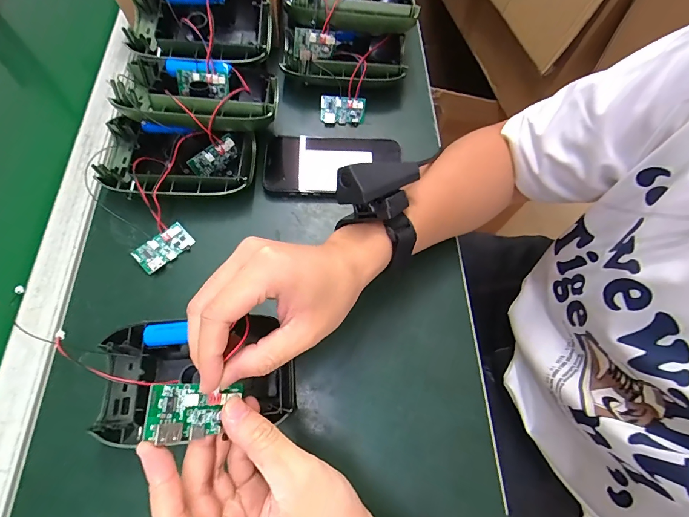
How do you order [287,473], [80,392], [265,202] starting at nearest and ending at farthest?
1. [287,473]
2. [80,392]
3. [265,202]

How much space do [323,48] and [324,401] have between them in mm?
401

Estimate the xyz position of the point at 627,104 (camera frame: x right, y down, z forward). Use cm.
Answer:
(21.2, -11.5, 26.4)

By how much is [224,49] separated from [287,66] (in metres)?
0.075

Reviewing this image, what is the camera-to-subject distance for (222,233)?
382 mm

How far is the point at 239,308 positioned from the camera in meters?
0.205

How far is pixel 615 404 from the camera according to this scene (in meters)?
0.268

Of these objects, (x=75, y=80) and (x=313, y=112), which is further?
(x=75, y=80)

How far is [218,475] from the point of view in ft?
0.726

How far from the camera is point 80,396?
0.314m

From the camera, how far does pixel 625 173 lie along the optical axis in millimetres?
278

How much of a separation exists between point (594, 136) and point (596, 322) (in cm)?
15.0

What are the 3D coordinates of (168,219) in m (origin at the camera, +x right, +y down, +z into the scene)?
(-0.187, -0.041, 0.374)

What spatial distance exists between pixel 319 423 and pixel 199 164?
29.0cm

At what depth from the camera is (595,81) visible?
0.292 meters

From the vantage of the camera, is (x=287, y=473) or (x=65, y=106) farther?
(x=65, y=106)

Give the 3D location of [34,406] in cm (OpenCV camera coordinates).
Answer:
(-27.0, 12.9, 30.7)

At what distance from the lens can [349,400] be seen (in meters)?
0.325

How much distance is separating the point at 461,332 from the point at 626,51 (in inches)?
18.91

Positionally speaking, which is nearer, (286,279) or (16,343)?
(286,279)

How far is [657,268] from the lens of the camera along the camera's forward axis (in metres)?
0.233

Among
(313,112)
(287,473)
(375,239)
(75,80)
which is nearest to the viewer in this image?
(287,473)
